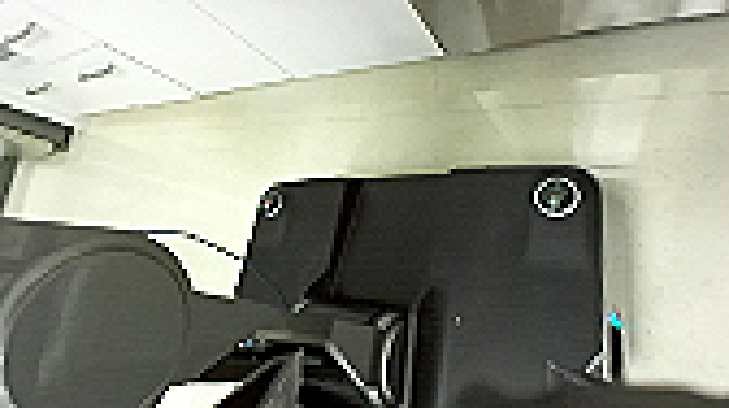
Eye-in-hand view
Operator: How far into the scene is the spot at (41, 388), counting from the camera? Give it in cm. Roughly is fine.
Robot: Approximately 23cm.
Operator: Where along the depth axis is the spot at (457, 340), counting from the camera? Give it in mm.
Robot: Approximately 532mm.
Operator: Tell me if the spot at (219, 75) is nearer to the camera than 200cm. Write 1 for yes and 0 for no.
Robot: 1
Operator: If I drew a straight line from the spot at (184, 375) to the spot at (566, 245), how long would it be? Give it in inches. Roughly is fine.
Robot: Approximately 18in.
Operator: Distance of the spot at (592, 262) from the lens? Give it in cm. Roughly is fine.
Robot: Approximately 49cm.
